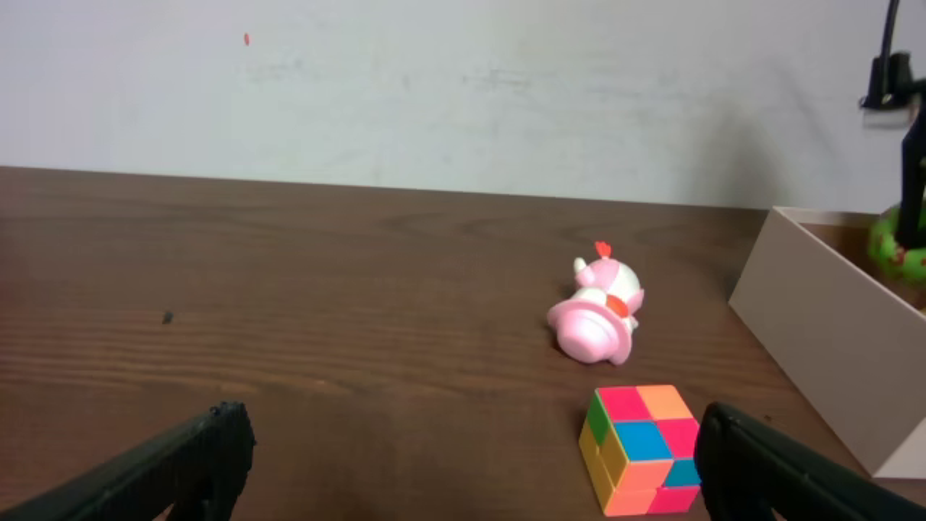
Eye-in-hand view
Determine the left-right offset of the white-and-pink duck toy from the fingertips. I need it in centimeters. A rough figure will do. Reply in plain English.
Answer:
9 cm right, approximately.
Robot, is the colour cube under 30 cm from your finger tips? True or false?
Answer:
True.
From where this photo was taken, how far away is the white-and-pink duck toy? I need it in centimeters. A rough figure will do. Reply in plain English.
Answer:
Around 34 cm.
